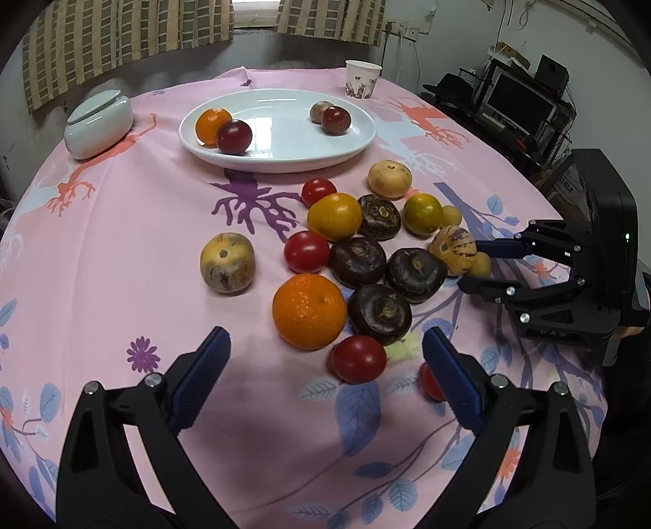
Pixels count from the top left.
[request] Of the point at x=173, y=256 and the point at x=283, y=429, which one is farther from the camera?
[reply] the point at x=173, y=256
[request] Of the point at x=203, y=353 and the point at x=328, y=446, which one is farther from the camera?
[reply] the point at x=328, y=446
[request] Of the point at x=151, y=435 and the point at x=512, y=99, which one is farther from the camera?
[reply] the point at x=512, y=99
